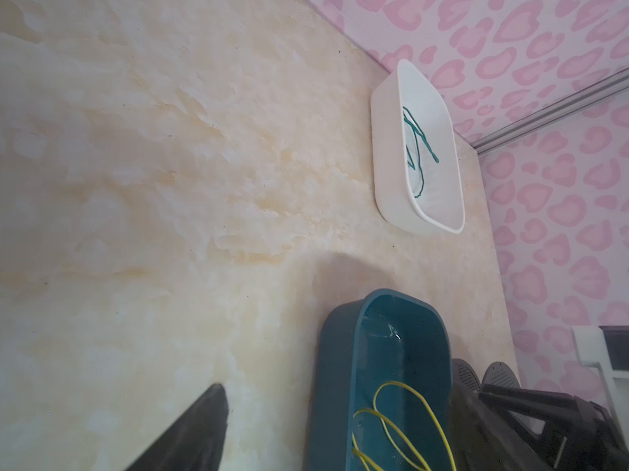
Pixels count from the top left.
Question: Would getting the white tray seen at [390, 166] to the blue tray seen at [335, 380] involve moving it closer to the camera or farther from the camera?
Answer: Closer

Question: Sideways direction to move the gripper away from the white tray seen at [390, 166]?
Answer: Left

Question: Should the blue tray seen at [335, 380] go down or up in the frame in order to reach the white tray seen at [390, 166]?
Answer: Up

